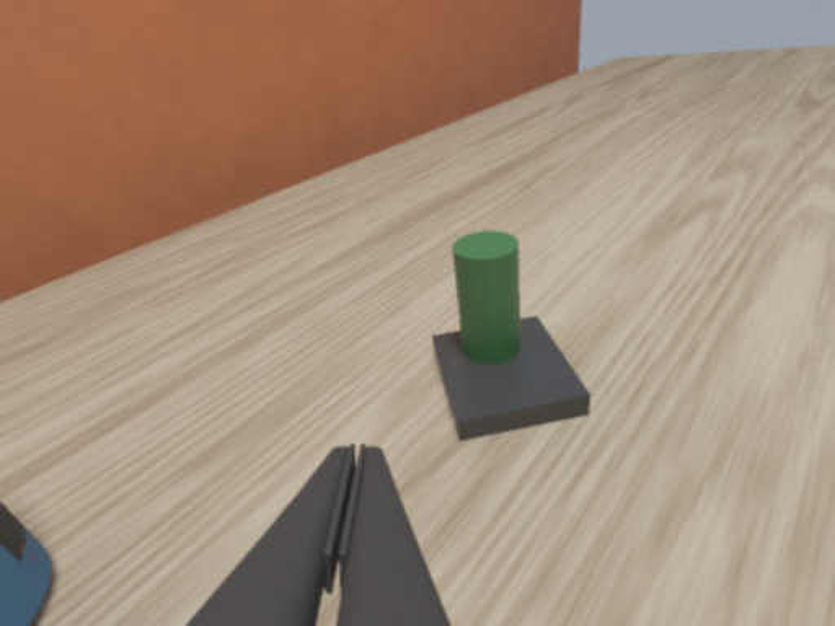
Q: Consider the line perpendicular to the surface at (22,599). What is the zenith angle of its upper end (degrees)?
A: 90 deg.
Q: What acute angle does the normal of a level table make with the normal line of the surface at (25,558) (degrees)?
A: 90 deg.
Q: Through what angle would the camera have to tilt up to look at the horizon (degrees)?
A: 32 deg.
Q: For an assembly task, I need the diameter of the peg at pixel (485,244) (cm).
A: 3.0cm.
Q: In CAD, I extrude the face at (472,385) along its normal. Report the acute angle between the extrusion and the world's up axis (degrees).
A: 0 deg.
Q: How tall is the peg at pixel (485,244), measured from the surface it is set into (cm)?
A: 5.7cm.
